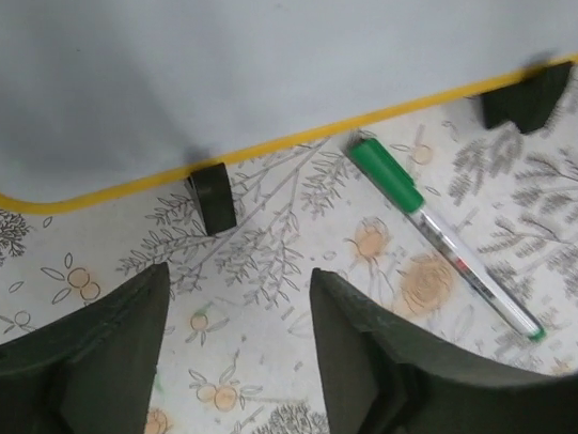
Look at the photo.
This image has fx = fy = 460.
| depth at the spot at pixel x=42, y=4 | 106 millimetres. |
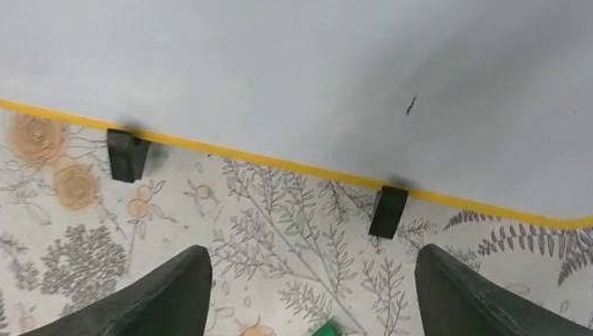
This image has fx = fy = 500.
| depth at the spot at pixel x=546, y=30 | 170 millimetres. |
